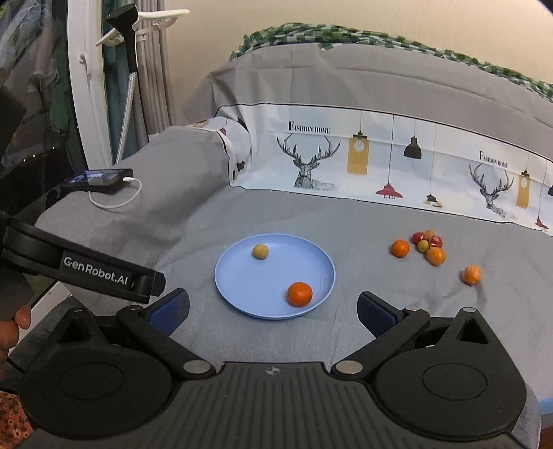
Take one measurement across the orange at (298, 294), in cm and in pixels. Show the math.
Real span ≈ 3.8 cm
Opposite edges: (287, 294), (312, 294)
Span in the image = 312 - 287 = 25 px
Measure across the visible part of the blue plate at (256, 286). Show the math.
Real span ≈ 19.6 cm
Opposite edges: (215, 276), (335, 276)
Span in the image = 335 - 215 = 120 px
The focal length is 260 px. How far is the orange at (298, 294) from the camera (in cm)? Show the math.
Depth = focal length * real span / span in the image = 260 * 3.8 / 25 = 39.5 cm
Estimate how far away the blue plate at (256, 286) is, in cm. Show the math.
Depth = focal length * real span / span in the image = 260 * 19.6 / 120 = 42.5 cm
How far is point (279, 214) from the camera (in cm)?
60.4
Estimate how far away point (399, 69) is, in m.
0.587
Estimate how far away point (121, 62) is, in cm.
69.4
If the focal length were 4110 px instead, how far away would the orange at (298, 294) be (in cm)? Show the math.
Depth = focal length * real span / span in the image = 4110 * 3.8 / 25 = 624.7 cm
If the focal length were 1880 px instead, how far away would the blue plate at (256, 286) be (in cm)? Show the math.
Depth = focal length * real span / span in the image = 1880 * 19.6 / 120 = 307.1 cm
